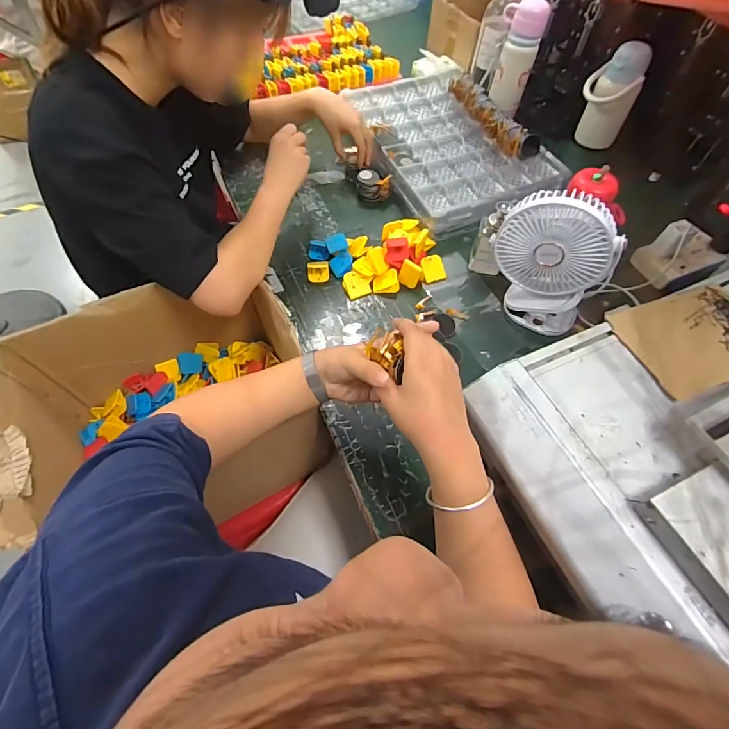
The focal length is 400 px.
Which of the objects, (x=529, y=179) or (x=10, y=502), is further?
(x=529, y=179)

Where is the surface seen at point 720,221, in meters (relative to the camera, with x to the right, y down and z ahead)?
(0.478, -0.192, 0.541)

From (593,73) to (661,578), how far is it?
948 mm

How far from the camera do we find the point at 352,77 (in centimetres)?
96.6

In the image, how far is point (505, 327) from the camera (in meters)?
0.652

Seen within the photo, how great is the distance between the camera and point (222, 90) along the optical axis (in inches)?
23.58

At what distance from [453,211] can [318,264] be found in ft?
0.837

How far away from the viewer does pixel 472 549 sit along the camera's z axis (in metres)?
0.352

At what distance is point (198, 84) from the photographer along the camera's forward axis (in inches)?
21.98

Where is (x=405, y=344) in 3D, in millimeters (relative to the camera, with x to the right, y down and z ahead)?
(40, -20, 393)

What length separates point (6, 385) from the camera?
524 mm

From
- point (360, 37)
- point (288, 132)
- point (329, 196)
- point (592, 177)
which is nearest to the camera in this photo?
point (592, 177)

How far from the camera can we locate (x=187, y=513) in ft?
0.933

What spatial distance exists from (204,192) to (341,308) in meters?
0.405

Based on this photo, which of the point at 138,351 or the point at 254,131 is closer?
the point at 138,351

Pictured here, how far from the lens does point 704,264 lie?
0.653m

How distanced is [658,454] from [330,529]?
17.61 inches

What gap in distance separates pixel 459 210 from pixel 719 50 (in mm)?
568

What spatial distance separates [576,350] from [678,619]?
0.243 m

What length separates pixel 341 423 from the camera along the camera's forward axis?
0.542 metres

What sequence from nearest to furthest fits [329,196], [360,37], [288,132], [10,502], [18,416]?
[10,502] < [18,416] < [288,132] < [329,196] < [360,37]

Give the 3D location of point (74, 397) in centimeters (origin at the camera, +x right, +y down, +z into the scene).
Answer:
(-49.2, 5.6, 67.6)

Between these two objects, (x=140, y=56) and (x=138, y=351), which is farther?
(x=138, y=351)
